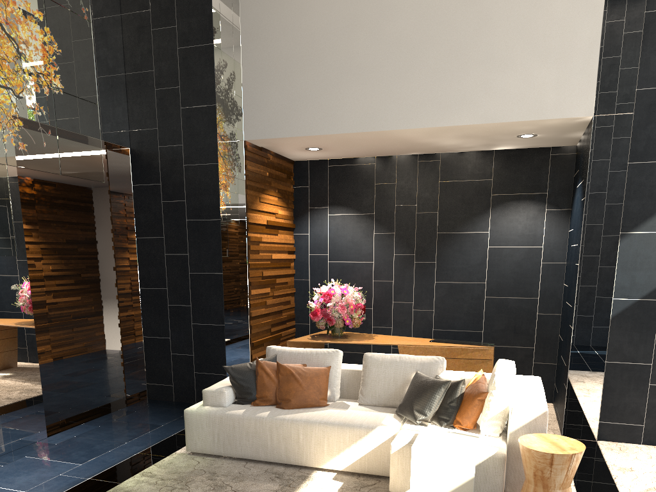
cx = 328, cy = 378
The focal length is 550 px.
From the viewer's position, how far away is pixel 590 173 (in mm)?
4673

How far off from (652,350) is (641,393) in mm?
395

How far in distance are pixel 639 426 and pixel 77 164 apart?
5.13 m

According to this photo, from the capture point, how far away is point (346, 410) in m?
4.53

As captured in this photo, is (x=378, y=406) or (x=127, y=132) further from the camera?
(x=127, y=132)

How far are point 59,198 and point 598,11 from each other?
7.80 meters

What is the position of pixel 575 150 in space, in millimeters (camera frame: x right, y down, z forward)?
(2596, -2389, 5791)

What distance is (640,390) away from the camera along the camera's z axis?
4.89 metres

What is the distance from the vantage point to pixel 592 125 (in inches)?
181

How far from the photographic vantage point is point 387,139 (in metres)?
5.53

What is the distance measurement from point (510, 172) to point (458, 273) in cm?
121

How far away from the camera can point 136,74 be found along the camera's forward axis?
578 cm

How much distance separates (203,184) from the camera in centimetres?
579

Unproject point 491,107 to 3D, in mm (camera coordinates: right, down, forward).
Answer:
(1418, -2355, 4804)

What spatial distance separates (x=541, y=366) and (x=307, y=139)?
11.7ft

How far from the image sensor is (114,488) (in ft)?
13.2

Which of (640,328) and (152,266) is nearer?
(640,328)

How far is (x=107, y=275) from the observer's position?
9.73m

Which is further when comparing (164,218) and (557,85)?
(164,218)

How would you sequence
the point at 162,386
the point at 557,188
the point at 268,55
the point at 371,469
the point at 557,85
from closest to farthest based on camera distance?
the point at 371,469 < the point at 557,85 < the point at 268,55 < the point at 557,188 < the point at 162,386

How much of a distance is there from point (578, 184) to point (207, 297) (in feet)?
12.9

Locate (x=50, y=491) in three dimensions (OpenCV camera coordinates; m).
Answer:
(-2.01, 0.81, 4.00)

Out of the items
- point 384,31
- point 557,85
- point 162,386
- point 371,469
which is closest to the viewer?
point 371,469
